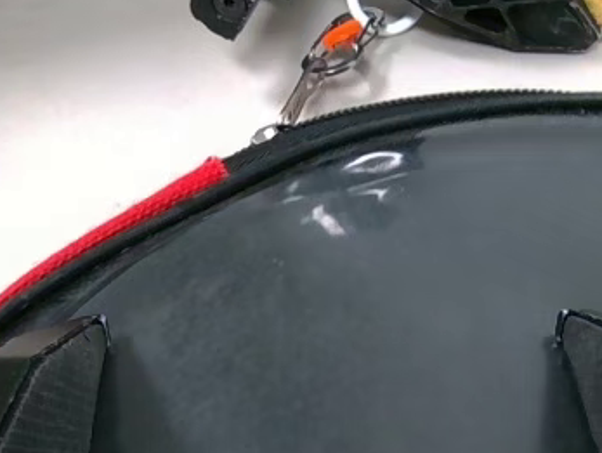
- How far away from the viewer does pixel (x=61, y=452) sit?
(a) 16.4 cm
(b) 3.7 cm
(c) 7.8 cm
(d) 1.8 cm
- c
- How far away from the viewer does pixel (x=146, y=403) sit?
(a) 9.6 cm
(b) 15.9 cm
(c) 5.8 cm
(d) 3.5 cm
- a
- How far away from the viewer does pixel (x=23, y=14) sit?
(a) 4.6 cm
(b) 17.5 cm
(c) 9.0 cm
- b
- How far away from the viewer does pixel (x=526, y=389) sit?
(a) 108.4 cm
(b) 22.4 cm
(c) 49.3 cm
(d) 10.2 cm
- d
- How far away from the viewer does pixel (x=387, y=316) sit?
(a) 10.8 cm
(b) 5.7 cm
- a
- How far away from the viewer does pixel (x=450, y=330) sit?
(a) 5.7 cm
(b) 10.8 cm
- b
